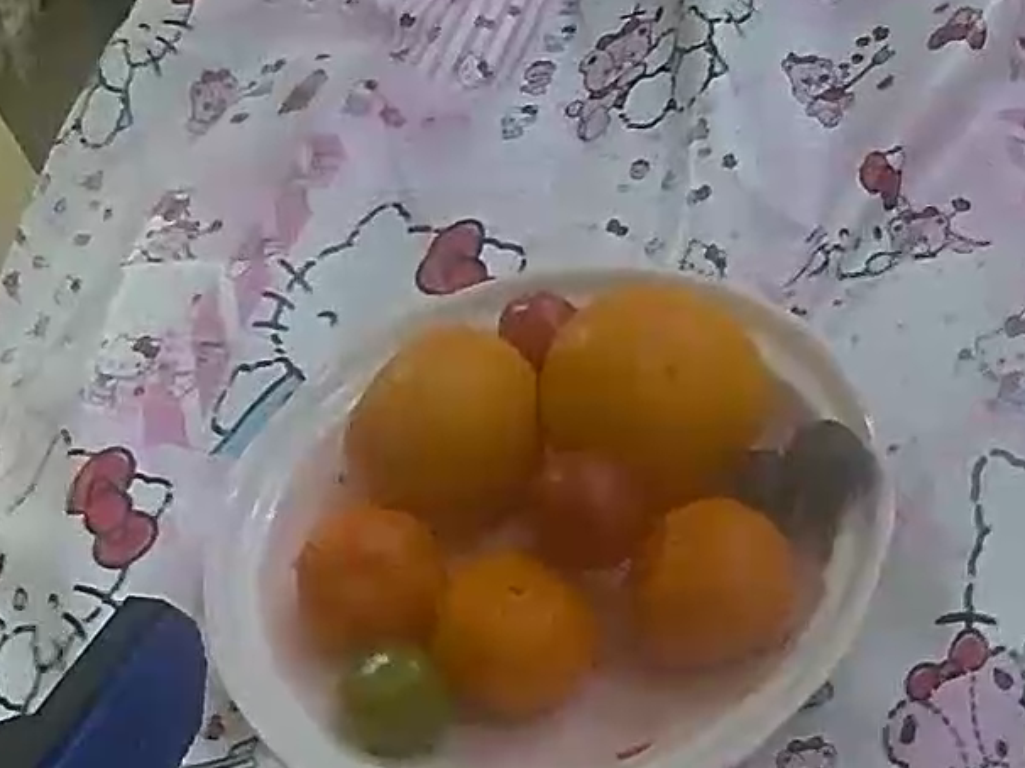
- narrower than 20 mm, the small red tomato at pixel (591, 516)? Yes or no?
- No.
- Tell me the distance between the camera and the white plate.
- 246 mm.
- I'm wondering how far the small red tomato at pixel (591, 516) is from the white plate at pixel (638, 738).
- 58 mm.
